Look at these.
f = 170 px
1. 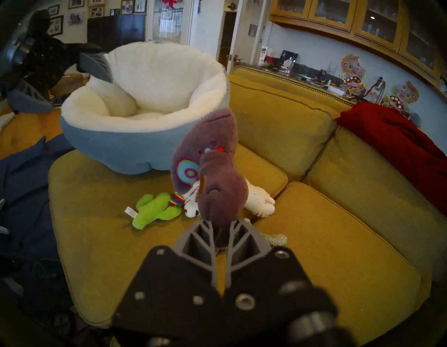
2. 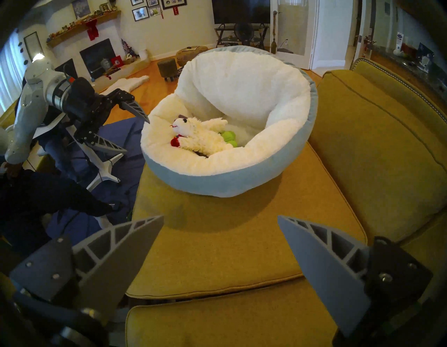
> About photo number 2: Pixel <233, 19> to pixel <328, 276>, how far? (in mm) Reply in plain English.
That's roughly 4809 millimeters.
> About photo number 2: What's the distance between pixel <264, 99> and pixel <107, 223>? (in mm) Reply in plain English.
Somewhere around 1387 millimeters.
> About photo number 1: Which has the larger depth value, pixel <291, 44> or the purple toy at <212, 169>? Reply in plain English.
Pixel <291, 44> is farther.
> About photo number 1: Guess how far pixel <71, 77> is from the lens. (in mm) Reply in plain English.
Somewhere near 2273 millimeters.
